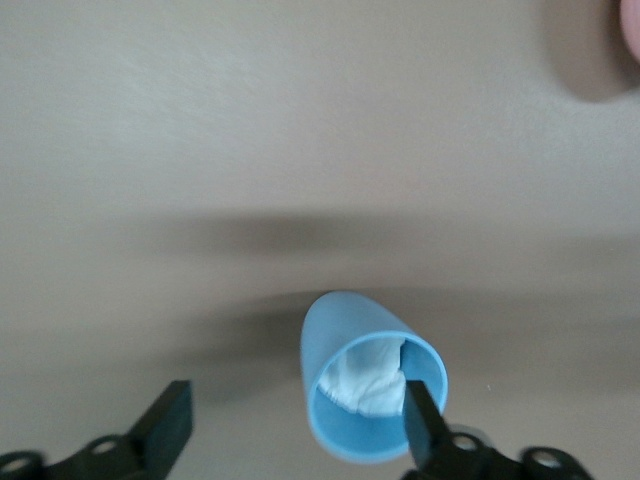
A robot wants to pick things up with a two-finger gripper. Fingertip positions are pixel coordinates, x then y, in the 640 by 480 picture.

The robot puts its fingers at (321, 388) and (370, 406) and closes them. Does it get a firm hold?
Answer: No

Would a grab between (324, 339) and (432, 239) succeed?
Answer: No

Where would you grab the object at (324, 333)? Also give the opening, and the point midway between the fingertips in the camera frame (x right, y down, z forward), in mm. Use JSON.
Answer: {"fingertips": [[302, 382], [395, 299]], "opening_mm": 90, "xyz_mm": [19, 70, 279]}

